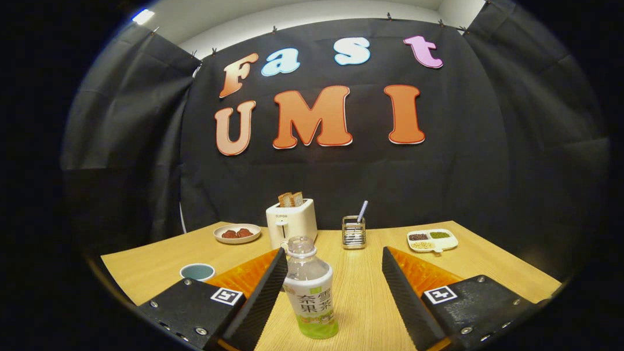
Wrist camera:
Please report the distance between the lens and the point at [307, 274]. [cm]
The depth is 17 centimeters.
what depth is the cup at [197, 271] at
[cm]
I'd say 27 centimeters.
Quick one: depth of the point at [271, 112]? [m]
Around 0.84 meters.
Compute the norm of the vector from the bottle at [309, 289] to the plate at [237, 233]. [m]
I'd say 0.59 meters.
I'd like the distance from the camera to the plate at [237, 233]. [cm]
Somewhere near 67 centimeters.
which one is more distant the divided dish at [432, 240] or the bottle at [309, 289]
Probably the divided dish.
